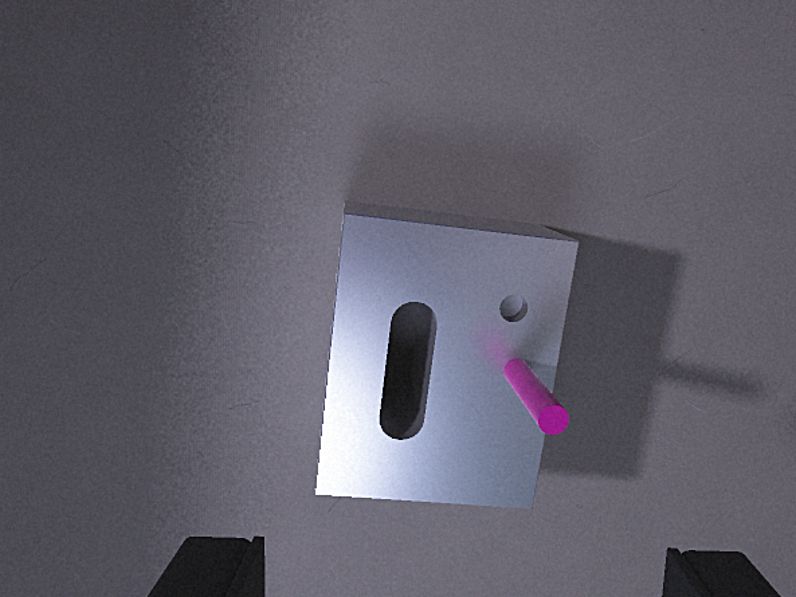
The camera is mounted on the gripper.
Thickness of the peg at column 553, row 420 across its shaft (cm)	1.0 centimeters
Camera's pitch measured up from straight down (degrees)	12 degrees
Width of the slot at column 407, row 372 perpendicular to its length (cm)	1.8 centimeters
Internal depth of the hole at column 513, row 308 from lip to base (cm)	1.0 centimeters
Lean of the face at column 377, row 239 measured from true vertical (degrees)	90 degrees
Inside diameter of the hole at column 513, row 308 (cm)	1.1 centimeters
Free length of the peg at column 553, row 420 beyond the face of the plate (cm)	5.5 centimeters
